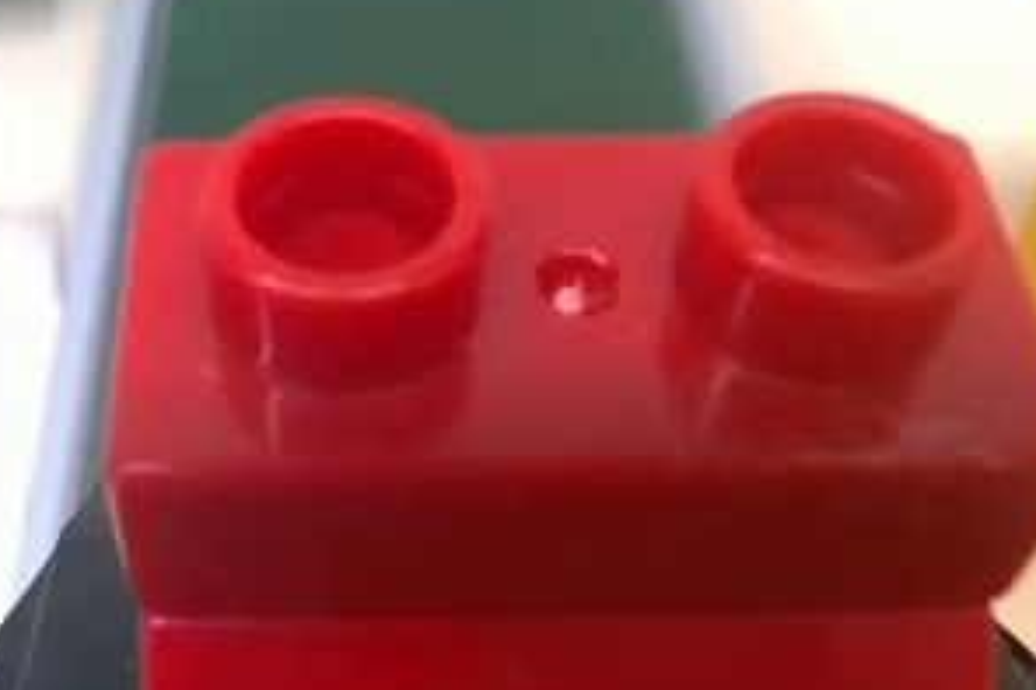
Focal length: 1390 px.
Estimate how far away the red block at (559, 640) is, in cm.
6.1
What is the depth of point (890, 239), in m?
0.064
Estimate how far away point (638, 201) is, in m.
0.066
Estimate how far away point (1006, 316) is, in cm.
6.1
